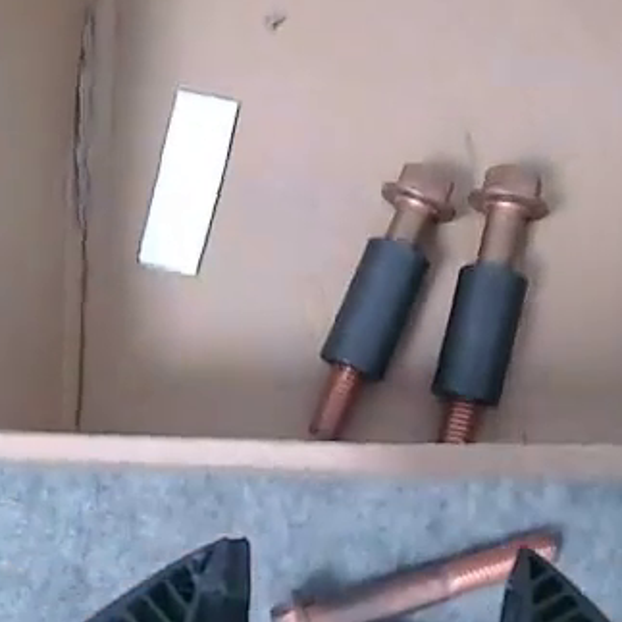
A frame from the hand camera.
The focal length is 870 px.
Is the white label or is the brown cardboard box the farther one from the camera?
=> white label
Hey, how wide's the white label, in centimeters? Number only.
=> 1.9
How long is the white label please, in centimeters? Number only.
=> 5.1
